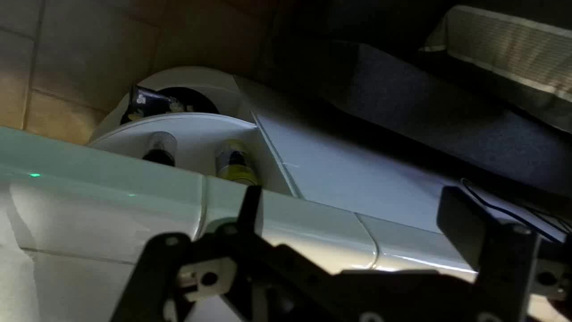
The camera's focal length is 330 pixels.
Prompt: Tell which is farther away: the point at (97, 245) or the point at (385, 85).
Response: The point at (385, 85).

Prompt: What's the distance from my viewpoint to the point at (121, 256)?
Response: Approx. 23.2 cm.

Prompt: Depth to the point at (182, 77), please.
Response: Approx. 84.4 cm.

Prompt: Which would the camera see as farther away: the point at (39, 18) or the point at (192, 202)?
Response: The point at (39, 18).

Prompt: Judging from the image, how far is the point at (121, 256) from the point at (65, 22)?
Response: Approx. 95.4 cm.

